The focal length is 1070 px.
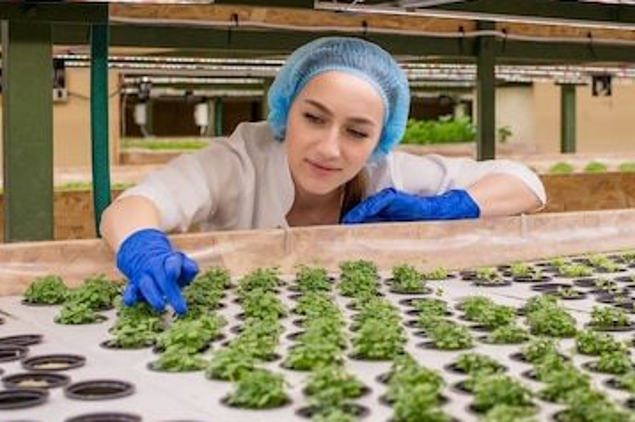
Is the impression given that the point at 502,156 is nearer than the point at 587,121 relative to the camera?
Yes

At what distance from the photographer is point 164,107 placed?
26.7 meters

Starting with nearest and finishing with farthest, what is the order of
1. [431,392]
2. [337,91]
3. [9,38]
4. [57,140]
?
[431,392] → [337,91] → [9,38] → [57,140]

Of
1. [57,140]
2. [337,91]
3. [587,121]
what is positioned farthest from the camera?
[587,121]

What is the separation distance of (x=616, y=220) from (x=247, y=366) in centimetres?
272

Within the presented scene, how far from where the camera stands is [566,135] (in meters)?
14.5

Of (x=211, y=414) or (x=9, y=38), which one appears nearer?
(x=211, y=414)

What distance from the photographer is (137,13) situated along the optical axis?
589cm

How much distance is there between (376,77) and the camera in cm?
395

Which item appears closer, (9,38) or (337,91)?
(337,91)

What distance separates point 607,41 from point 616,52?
870mm

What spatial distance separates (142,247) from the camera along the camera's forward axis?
316 cm

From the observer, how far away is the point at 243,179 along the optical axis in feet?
14.1

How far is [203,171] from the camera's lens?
13.6 feet

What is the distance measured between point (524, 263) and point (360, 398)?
7.06 feet

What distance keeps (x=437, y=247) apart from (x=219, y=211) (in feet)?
3.01

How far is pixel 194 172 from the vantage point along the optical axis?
4.08 m

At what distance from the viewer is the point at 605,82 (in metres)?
11.1

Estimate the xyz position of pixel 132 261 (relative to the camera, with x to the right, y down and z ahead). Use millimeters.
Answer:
(-535, 147, 3113)

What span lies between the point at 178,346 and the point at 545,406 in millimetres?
871

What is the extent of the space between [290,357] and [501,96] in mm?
14594

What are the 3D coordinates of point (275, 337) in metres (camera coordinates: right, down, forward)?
(-0.10, 0.31, 2.62)

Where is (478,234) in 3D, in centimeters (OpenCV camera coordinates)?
(63, 9, 419)
